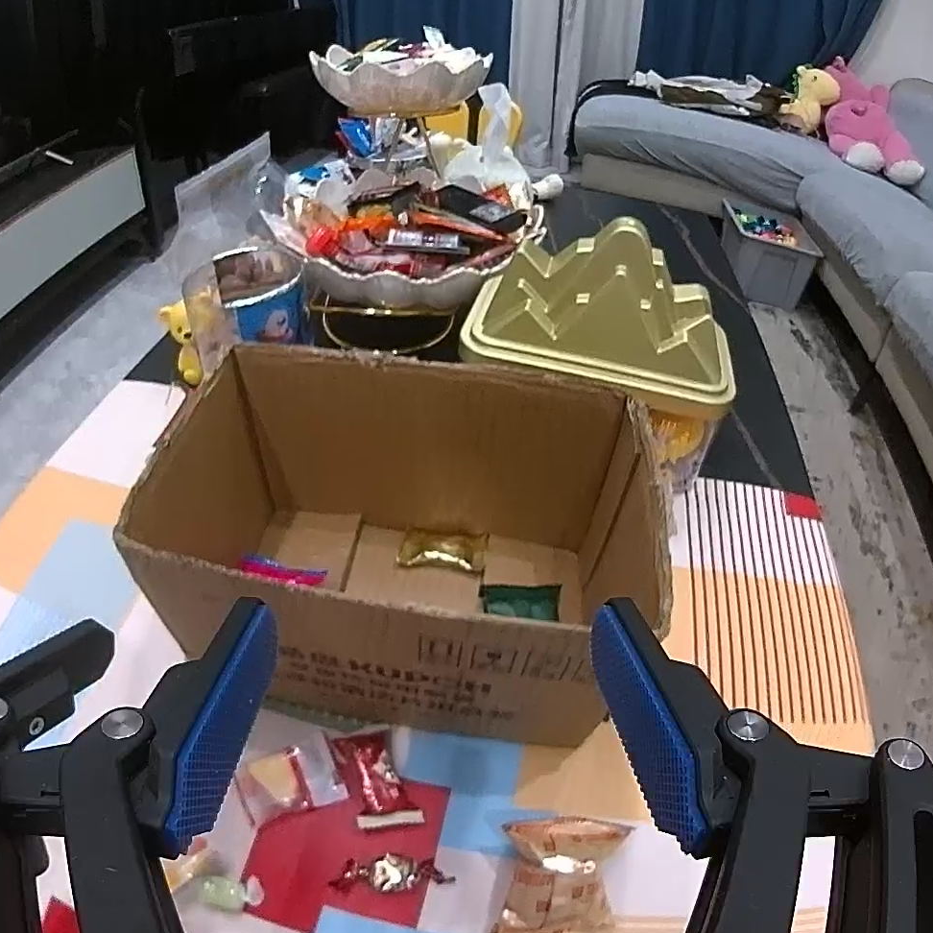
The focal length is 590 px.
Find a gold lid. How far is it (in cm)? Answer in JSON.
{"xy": [604, 319], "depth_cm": 39.5}
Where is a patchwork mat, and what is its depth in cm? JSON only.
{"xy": [762, 621], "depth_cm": 36.7}
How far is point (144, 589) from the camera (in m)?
0.248
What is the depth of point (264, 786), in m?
0.277
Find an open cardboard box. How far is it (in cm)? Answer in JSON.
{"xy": [426, 674], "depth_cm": 24.8}
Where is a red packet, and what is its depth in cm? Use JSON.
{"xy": [373, 779], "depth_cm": 27.7}
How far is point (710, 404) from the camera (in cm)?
38.7
